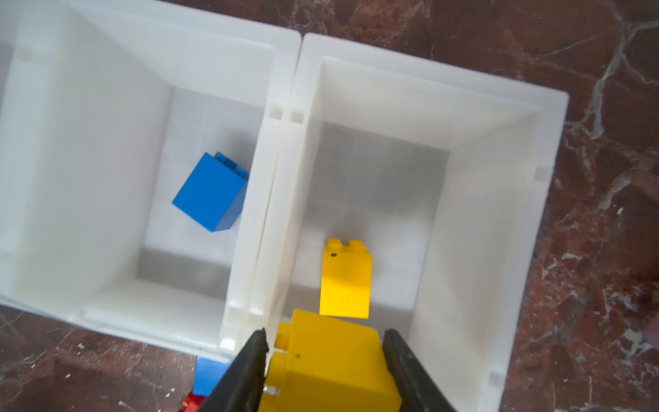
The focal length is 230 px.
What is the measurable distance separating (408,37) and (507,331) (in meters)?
0.19

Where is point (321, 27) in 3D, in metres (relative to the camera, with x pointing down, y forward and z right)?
(-0.131, 0.182, 0.000)

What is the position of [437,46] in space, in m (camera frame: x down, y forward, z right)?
(-0.116, 0.180, 0.090)

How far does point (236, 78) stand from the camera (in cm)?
14.1

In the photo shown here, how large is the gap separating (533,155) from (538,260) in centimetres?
12.3

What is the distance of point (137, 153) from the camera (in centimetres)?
16.2

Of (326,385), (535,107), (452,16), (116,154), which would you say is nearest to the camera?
(326,385)

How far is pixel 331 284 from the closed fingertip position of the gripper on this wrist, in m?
0.06

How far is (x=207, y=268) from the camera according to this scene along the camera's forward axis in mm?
184

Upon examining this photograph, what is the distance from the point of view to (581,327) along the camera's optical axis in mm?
180

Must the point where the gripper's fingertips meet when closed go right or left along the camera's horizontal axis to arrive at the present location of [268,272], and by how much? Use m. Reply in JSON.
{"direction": "left", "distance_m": 0.023}

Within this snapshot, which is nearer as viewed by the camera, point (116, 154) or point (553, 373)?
point (116, 154)

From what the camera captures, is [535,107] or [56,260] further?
[56,260]

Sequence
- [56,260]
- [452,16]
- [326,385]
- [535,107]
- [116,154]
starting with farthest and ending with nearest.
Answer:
[452,16]
[116,154]
[56,260]
[535,107]
[326,385]

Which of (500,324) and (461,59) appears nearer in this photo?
(500,324)

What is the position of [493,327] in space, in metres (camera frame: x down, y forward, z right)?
(0.051, 0.105, 0.078)

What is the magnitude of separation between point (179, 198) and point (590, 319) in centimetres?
31.4

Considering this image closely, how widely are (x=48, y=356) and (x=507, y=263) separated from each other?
33.7 cm

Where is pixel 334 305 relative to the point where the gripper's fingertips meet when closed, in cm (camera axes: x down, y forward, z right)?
(0.8, 5.4, 0.9)

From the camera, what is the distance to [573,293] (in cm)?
18.0

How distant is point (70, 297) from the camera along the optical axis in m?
0.14

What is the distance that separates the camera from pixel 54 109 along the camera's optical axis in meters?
0.11

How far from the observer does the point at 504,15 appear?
17.8cm

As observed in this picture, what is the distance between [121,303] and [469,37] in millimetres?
306

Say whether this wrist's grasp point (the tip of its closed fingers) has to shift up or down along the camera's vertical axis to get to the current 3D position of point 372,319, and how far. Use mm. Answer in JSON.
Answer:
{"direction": "down", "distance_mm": 31}

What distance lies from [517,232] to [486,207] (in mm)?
23

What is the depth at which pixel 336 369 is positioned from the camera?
2.62 inches
